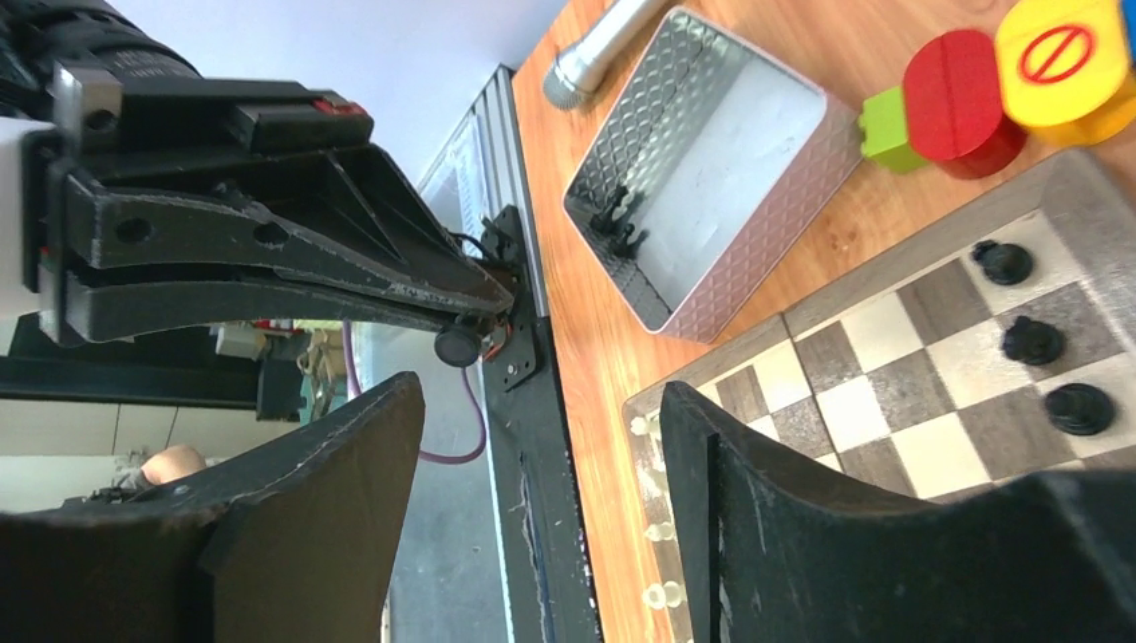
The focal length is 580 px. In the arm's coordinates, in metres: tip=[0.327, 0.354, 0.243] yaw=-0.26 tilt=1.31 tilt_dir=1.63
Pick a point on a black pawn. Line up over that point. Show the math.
Black pawn: pixel (1079, 405)
Where the gripper would land: (880, 431)
Gap right in the picture ~ 0.075 m
Gap up in the picture ~ 0.002 m
Picture right, in the arm's axes = (cos(yaw), sin(yaw)) = (cos(-0.26), sin(-0.26)) = (0.966, -0.257)
Picture up, in the arm's axes = (-sin(yaw), cos(yaw)) = (0.257, 0.966)
Move = gap right * picture right + gap up * picture up = 0.075 * (0.966, -0.257) + 0.002 * (0.257, 0.966) = (0.073, -0.017) m
New position = tip + move = (0.327, 0.354) + (0.073, -0.017) = (0.400, 0.337) m
Distance to move = sqrt(0.073**2 + (-0.017)**2) = 0.075 m
Lined up before moving (within 0.02 m)? 0.075 >= 0.02, so no
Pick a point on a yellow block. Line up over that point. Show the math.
Yellow block: pixel (1058, 40)
Where the gripper would land: (880, 431)
Gap right in the picture ~ 0.097 m
Gap up in the picture ~ 0.148 m
Picture right, in the arm's axes = (cos(yaw), sin(yaw)) = (cos(-0.26), sin(-0.26)) = (0.966, -0.257)
Picture up, in the arm's axes = (-sin(yaw), cos(yaw)) = (0.257, 0.966)
Move = gap right * picture right + gap up * picture up = 0.097 * (0.966, -0.257) + 0.148 * (0.257, 0.966) = (0.132, 0.118) m
New position = tip + move = (0.327, 0.354) + (0.132, 0.118) = (0.459, 0.472) m
Distance to move = sqrt(0.132**2 + 0.118**2) = 0.177 m
Lined up before moving (within 0.02 m)? 0.177 >= 0.02, so no
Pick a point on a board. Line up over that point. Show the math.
Board: pixel (874, 378)
Where the gripper would land: (880, 431)
Gap right in the picture ~ 0.001 m
Gap up in the picture ~ 0.025 m
Picture right, in the arm's axes = (cos(yaw), sin(yaw)) = (cos(-0.26), sin(-0.26)) = (0.966, -0.257)
Picture up, in the arm's axes = (-sin(yaw), cos(yaw)) = (0.257, 0.966)
Move = gap right * picture right + gap up * picture up = 0.001 * (0.966, -0.257) + 0.025 * (0.257, 0.966) = (0.007, 0.024) m
New position = tip + move = (0.327, 0.354) + (0.007, 0.024) = (0.334, 0.378) m
Distance to move = sqrt(0.007**2 + 0.024**2) = 0.025 m
Lined up before moving (within 0.02 m)? 0.025 >= 0.02, so no
